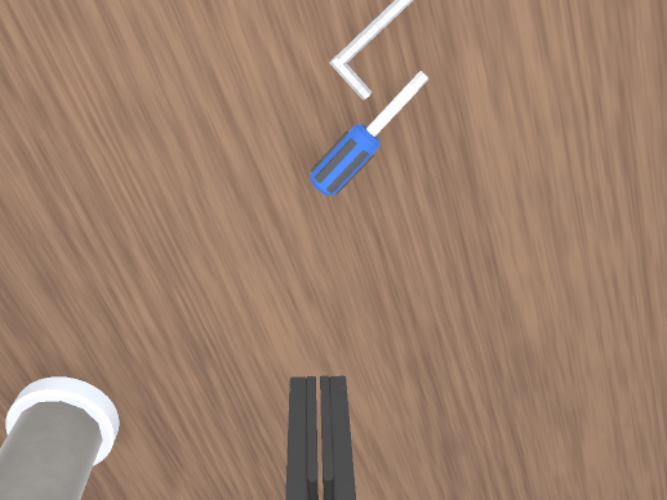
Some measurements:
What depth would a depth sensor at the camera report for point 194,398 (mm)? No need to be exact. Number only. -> 535
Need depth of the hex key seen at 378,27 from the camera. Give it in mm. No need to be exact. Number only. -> 400
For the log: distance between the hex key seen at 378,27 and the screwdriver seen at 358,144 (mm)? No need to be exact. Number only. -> 75
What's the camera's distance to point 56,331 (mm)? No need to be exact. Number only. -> 499
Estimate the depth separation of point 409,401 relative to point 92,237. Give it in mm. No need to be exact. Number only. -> 83
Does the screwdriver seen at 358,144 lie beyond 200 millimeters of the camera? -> Yes
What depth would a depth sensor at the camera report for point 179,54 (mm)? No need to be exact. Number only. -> 408
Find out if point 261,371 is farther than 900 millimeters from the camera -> No
